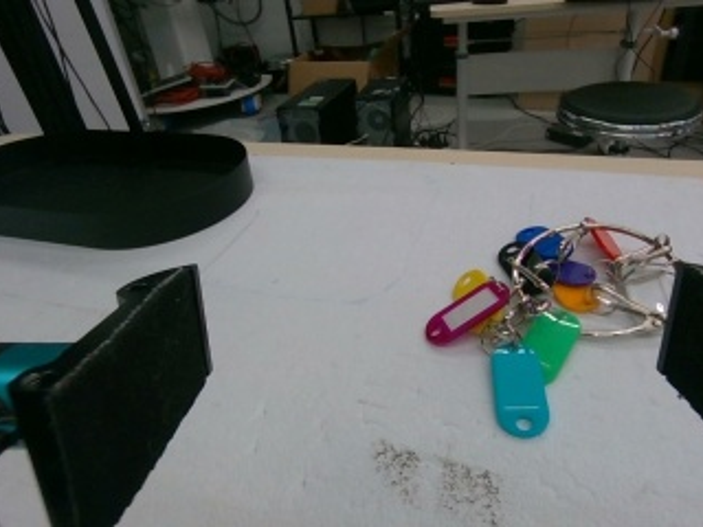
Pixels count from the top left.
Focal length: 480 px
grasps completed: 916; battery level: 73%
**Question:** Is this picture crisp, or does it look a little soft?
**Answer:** A little soft and grainy

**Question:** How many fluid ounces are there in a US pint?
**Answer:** There are 16 US fluid ounces in a US pint.

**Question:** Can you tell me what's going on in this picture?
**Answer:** A bunch of colourful plastic tags on metal rings lies on a white tabletop between two dark gripper fingers, with a cluttered workspace behind.

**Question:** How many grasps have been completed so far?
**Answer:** 916 grasps

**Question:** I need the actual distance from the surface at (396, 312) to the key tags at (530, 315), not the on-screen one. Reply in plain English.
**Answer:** That's roughly 71 mm.

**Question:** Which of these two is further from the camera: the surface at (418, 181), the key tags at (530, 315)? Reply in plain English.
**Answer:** The surface at (418, 181) is further away.

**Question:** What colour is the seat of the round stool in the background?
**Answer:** The stool's seat is black.

